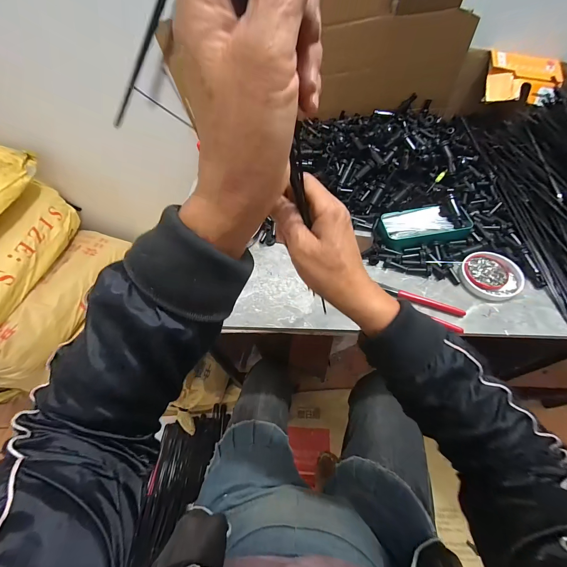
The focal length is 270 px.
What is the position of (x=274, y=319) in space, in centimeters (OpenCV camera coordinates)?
(-1.5, 6.0, 45.0)

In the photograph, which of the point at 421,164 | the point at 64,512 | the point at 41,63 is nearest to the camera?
the point at 64,512

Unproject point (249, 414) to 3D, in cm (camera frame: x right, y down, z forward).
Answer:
(-7.2, 27.7, 57.3)

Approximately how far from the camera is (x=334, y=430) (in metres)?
1.00

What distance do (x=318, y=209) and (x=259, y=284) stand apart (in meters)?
0.28

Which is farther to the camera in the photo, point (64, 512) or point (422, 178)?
point (422, 178)

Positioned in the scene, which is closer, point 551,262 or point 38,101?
point 551,262

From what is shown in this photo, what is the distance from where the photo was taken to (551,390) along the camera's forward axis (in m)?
1.03

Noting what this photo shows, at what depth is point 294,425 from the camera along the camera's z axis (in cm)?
110.7

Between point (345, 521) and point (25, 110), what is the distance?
170.8cm

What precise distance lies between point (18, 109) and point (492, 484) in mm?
1736

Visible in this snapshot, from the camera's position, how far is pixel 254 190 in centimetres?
14.0

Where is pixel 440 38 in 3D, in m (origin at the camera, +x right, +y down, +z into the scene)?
(0.354, -0.554, 0.611)

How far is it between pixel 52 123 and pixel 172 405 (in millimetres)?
1325

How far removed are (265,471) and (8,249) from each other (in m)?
1.00

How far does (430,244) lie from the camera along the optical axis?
498 millimetres

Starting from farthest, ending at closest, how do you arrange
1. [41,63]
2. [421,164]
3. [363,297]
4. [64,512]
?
1. [41,63]
2. [421,164]
3. [363,297]
4. [64,512]

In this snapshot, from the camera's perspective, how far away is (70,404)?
178mm

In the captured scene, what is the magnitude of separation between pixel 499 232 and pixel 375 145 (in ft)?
0.99

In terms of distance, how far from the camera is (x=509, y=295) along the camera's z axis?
441 millimetres

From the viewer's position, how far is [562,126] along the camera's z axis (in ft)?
1.73

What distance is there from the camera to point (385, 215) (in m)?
0.51

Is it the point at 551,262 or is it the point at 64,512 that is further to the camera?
the point at 551,262
